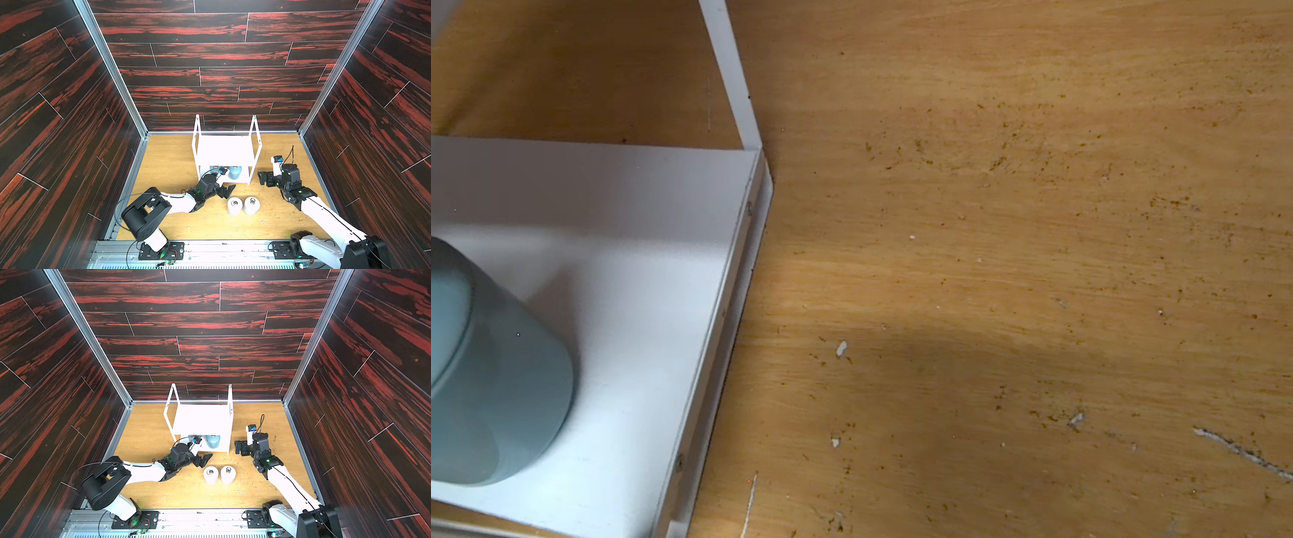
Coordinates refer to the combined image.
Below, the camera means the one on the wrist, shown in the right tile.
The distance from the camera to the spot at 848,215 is 30 cm.
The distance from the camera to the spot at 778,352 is 26 cm.
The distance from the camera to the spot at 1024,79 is 35 cm.
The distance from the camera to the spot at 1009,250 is 29 cm.
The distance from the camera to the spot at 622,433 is 20 cm.
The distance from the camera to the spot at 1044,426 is 25 cm.
